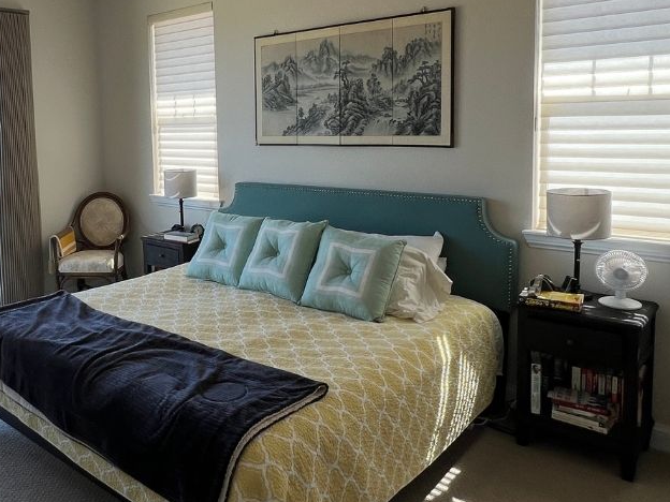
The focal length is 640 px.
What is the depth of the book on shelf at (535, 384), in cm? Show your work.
Opposite edges: (536, 353), (535, 415)
Real size ≈ 28.8 cm
Size in pixels = √((536 - 535)² + (415 - 353)²) = 62 px
Depth = focal length · real size / size in pixels = 640 · 28.8 / 62 = 297.3 cm
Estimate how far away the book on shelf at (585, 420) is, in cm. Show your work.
Opposite edges: (550, 414), (611, 426)
Real size ≈ 27.7 cm
Size in pixels = √((611 - 550)² + (426 - 414)²) = 62 px
Depth = focal length · real size / size in pixels = 640 · 27.7 / 62 = 285.9 cm
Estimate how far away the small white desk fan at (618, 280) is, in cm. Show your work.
Opposite edges: (621, 249), (621, 310)
Real size ≈ 27.1 cm
Size in pixels = 310 - 249 = 61 px
Depth = focal length · real size / size in pixels = 640 · 27.1 / 61 = 284.3 cm
